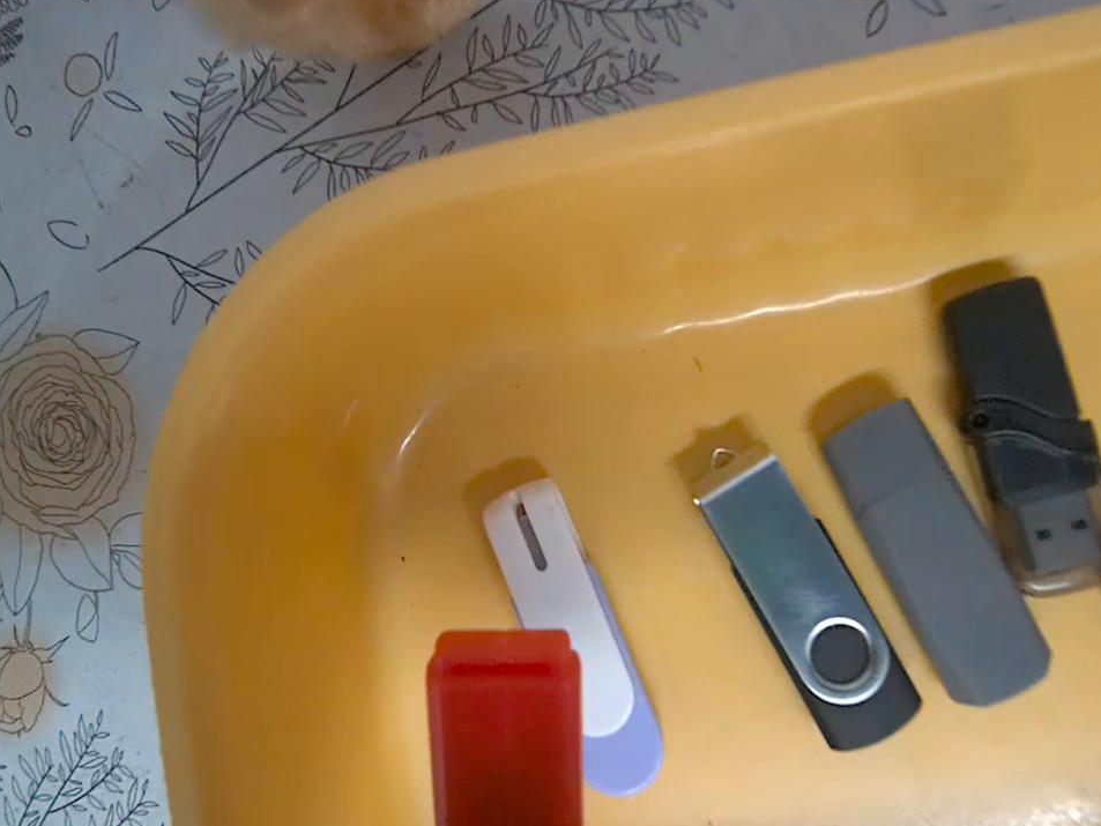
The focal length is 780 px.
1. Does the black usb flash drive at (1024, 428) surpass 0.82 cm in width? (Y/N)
Y
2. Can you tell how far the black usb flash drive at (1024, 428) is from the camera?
14.2 cm
